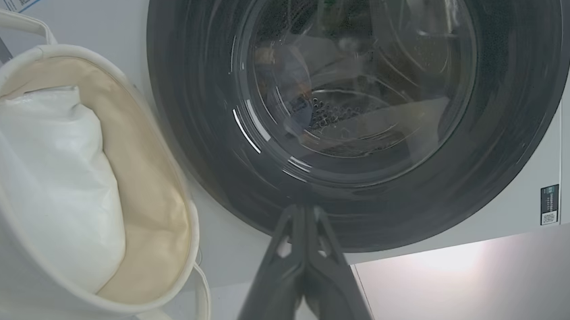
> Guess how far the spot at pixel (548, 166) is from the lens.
40.6cm.
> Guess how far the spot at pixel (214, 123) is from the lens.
45.4cm.
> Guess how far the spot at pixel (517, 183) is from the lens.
42.8cm.
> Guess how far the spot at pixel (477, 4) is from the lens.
36.1cm.
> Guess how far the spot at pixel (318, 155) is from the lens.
49.9cm.
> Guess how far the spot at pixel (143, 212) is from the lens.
51.2cm.
